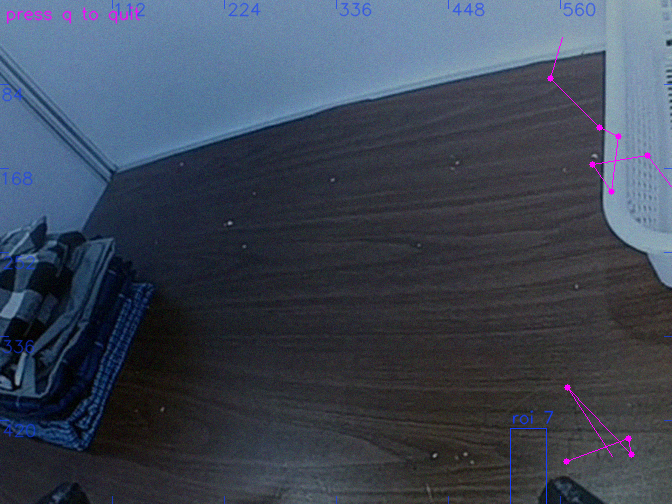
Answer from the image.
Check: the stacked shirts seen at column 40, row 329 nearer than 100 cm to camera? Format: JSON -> {"estimate": true}
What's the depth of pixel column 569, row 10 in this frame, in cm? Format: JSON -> {"estimate_cm": 49.8}
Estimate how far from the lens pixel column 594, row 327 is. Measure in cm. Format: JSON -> {"estimate_cm": 34.2}
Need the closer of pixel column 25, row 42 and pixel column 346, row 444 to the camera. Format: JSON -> {"estimate": "pixel column 346, row 444"}
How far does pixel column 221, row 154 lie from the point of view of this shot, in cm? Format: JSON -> {"estimate_cm": 73.2}
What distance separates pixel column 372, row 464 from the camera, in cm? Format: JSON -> {"estimate_cm": 36.1}
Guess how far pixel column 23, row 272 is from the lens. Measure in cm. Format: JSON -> {"estimate_cm": 49.0}
